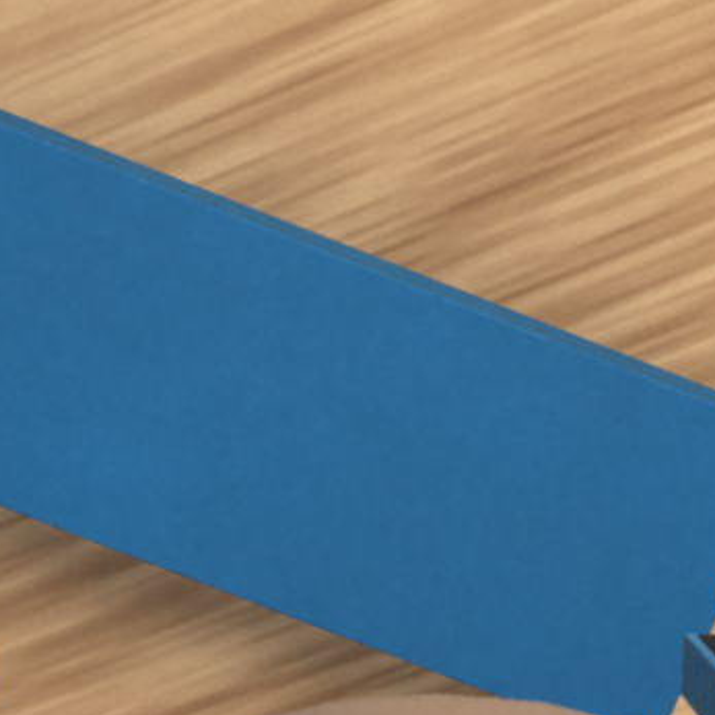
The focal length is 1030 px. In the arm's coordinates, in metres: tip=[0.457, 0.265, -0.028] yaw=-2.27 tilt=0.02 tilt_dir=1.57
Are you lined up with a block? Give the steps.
Block: at (297, 421)
Where the gripper would land: (317, 531)
Offset right in the image ≈ -0.003 m
Offset up in the image ≈ 0.018 m
Image right, in the arm's axes = (cos(yaw), sin(yaw)) = (cos(-2.27), sin(-2.27)) = (-0.644, -0.765)
Image up, in the arm's axes = (-sin(yaw), cos(yaw)) = (0.765, -0.644)
Move = offset right × image right + offset up × image up = -0.003 × (-0.644, -0.765) + 0.018 × (0.765, -0.644) = (0.016, -0.009) m
Target = tip + move = (0.457, 0.265) + (0.016, -0.009) = (0.473, 0.256) m
Length of the move = √(0.016² + (-0.009)²) = 0.018 m
Lined up (within 0.02 m)? 0.018 < 0.02, so yes
